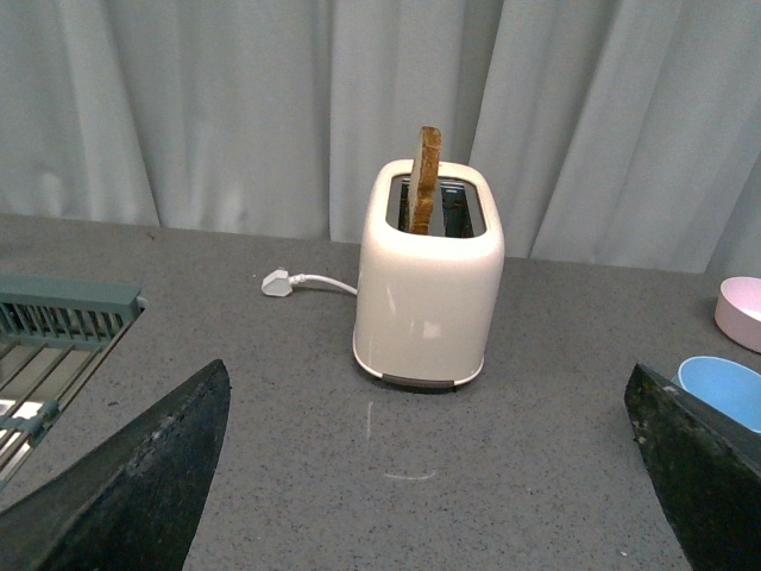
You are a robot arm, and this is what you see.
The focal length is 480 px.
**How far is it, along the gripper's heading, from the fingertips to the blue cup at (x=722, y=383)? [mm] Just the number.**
235

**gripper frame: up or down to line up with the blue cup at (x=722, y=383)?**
down

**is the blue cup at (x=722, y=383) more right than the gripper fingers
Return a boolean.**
True

